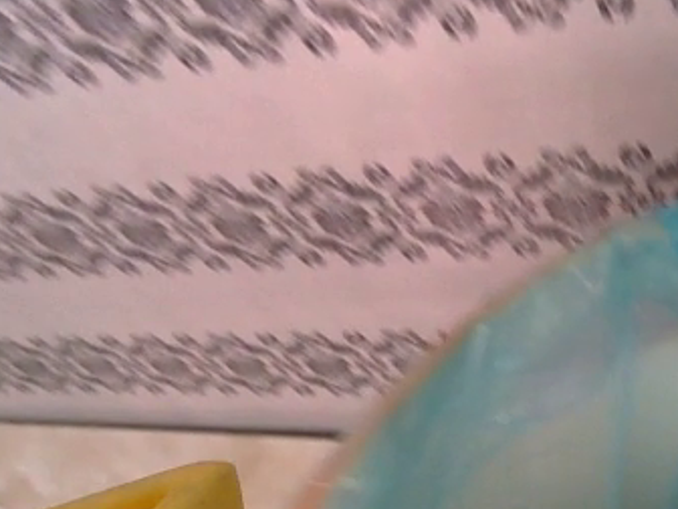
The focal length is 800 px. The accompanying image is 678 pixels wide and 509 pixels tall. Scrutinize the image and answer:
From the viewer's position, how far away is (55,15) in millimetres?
349

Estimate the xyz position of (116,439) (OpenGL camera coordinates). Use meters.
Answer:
(-0.165, -0.138, -0.640)

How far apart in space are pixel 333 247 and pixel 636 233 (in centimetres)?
23.2

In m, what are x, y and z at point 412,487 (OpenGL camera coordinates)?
(0.018, -0.056, -0.195)

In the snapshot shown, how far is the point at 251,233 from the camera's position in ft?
1.43

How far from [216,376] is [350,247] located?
19.0cm

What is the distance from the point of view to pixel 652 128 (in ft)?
1.02

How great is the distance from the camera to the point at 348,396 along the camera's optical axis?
54.9cm

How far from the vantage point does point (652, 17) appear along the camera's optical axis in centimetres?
27.1

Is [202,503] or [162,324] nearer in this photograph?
[202,503]

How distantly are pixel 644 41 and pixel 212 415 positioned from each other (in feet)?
1.44

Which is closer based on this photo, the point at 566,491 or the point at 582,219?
the point at 566,491

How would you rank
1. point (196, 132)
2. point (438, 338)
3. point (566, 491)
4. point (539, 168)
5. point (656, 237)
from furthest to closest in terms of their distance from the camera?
1. point (438, 338)
2. point (196, 132)
3. point (539, 168)
4. point (566, 491)
5. point (656, 237)

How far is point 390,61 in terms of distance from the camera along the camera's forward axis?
0.32 meters

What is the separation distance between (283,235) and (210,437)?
0.783 ft

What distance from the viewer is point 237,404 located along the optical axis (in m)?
0.59

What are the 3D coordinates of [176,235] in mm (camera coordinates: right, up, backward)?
(-87, 11, -451)

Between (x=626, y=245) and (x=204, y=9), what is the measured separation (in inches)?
7.87

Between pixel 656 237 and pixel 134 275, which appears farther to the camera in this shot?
pixel 134 275

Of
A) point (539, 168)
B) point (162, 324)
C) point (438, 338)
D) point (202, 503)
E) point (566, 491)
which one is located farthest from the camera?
point (162, 324)

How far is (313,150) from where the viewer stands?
37.3 centimetres

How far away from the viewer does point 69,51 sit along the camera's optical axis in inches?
14.31

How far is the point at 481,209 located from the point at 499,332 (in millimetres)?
178
